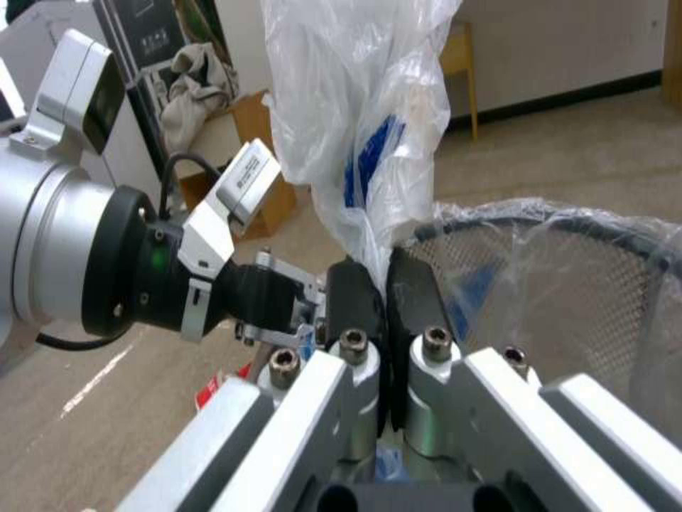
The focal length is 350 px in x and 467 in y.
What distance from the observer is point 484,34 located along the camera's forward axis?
1705 millimetres

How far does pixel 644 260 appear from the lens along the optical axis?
16.7 cm

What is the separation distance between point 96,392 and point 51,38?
64.56 inches

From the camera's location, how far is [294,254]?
1.34m

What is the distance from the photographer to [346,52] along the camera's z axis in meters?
0.11

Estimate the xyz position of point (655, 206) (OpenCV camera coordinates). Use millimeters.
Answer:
(809, -94, 889)

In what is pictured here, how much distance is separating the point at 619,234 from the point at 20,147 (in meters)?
0.32

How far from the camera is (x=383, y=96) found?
0.357 ft

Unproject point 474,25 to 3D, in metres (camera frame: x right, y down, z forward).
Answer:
(0.657, -0.856, 1.705)

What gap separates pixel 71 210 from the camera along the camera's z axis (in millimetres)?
187

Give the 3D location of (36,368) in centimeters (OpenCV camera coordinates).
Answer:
(-116.6, 32.5, 130.4)

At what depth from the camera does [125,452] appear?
2.664ft

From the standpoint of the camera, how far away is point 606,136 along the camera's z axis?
127.4cm

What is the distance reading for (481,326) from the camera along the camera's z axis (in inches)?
9.54

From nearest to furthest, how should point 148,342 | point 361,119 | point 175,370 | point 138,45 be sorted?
1. point 361,119
2. point 175,370
3. point 148,342
4. point 138,45

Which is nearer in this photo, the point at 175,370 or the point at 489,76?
the point at 175,370

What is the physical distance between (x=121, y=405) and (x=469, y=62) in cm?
164.9

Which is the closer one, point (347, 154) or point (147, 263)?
point (347, 154)

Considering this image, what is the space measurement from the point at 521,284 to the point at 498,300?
1.8 cm

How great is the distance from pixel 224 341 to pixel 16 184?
909 mm

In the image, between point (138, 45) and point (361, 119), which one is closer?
point (361, 119)

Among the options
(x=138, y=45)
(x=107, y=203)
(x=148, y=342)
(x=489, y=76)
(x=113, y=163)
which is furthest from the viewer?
(x=138, y=45)

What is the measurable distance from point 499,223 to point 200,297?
0.618 feet
